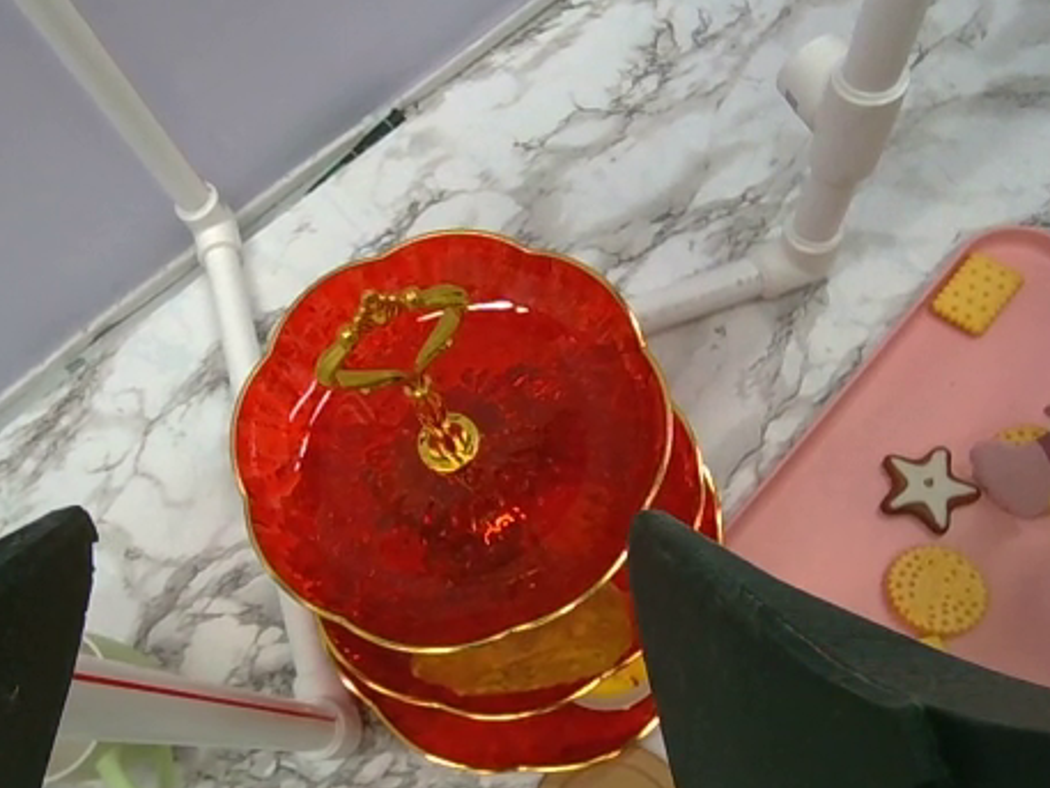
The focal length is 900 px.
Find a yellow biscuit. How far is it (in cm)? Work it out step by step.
Pixel: (984, 283)
Edge pixels: (951, 273), (1000, 310)
Span in pixels = √((1000 - 951)² + (310 - 273)²) = 61 px
Actual span ≈ 3.4 cm
Depth = focal length × actual span / span in pixels = 900 × 3.4 / 61 = 50.2 cm
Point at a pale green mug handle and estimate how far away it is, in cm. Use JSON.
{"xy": [118, 782], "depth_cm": 47.6}
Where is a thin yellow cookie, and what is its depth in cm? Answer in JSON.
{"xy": [933, 586], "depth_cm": 47.9}
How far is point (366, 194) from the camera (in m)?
0.676
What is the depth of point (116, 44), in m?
0.543
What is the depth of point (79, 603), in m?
0.143
